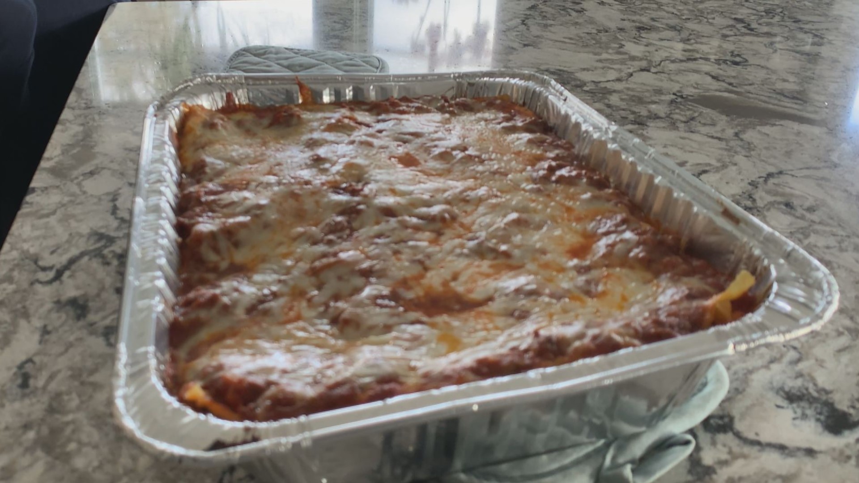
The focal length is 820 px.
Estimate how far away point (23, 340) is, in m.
0.379
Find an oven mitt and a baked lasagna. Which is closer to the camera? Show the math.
Oven mitt: pixel (301, 61), depth ≈ 66.0 cm
Baked lasagna: pixel (406, 256), depth ≈ 39.9 cm
Comparison: 39.9 < 66.0
Answer: baked lasagna
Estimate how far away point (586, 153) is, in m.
0.505
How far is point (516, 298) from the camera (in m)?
0.374
